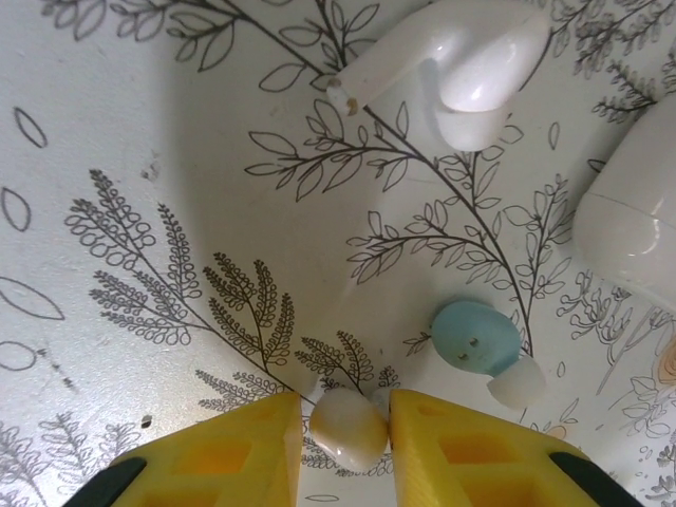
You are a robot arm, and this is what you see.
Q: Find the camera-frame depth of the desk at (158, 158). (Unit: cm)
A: The depth is 6.1 cm.
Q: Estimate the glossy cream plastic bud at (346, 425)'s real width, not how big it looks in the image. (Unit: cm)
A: Close to 1.8 cm.
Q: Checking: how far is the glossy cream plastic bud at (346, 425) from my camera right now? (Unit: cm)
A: Roughly 8.7 cm.
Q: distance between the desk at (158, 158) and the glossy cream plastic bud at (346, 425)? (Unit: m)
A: Estimated: 0.063 m.
